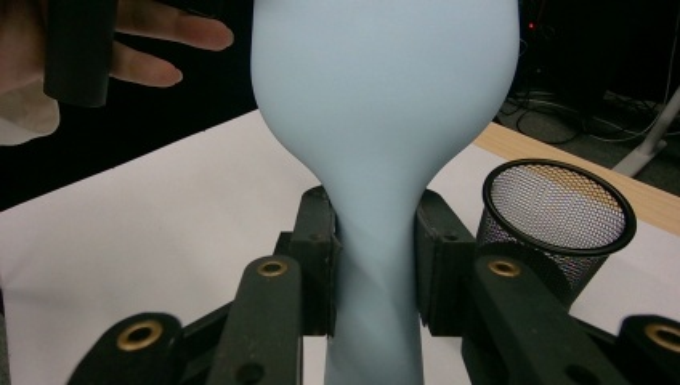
Question: Which of the spot at (396,109) and the spot at (570,339) is at the greater distance from the camera?
Answer: The spot at (396,109).

Question: Measure how far the spot at (396,109) and the spot at (148,279) are from each other. Answer in centimeters.
Answer: 32.4 centimeters.

Question: i need the depth for the spot at (329,48)
Answer in centimeters.
Answer: 6.9 centimeters.

Question: What's the z-distance of the spot at (100,235) from the camera? Answer in centimeters.
Answer: 36.3 centimeters.

Question: At what distance from the camera does the spot at (433,111) appear? Answer in centimeters.
Answer: 7.1 centimeters.

Question: Camera distance of the spot at (215,324)? Answer in centimeters.
Answer: 6.4 centimeters.

